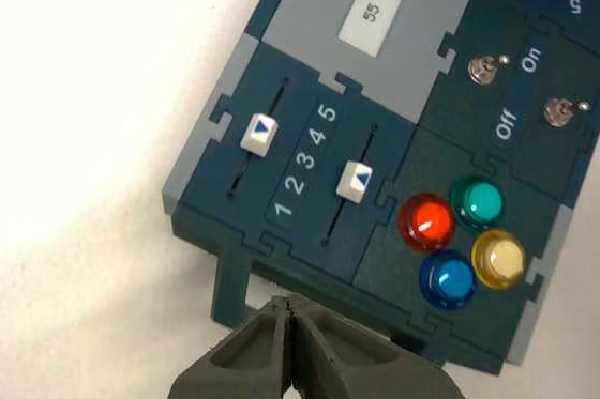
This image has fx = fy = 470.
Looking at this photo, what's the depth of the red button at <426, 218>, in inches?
~9.9in
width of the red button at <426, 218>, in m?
~0.030m
